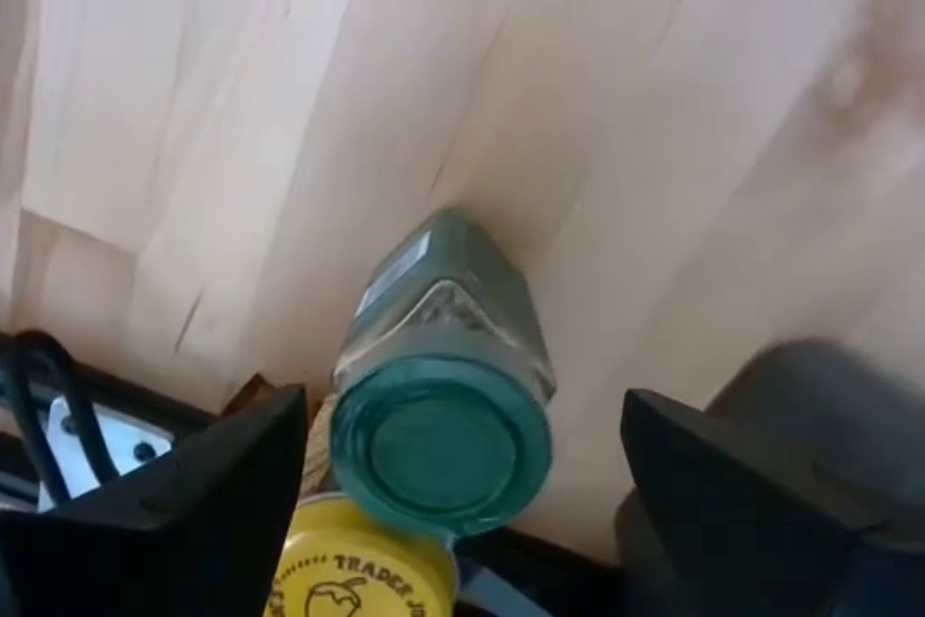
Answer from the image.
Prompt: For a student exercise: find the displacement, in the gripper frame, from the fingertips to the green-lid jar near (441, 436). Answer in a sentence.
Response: In gripper coordinates, the offset from the fingertips to the green-lid jar near (441, 436) is 0.002 m left, 0.003 m down and 0.003 m back.

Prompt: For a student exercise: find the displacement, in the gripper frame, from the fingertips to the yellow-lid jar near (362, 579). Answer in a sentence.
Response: In gripper coordinates, the offset from the fingertips to the yellow-lid jar near (362, 579) is 0.019 m left, 0.044 m down and 0.002 m forward.

